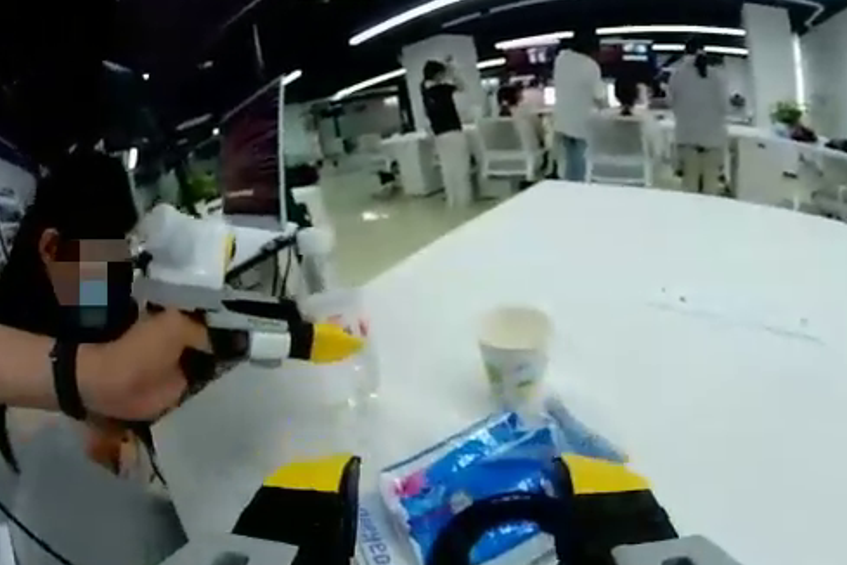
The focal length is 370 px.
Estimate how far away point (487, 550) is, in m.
0.207
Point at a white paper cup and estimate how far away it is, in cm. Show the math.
Location: (517, 333)
Endpoints: (482, 354), (546, 363)
Span in pixels = √((546 − 482)² + (363 − 354)²) = 65 px
Actual span ≈ 5.7 cm
Depth = focal length × actual span / span in pixels = 370 × 5.7 / 65 = 32.4 cm
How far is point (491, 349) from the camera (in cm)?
31.3
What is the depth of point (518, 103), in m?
2.936
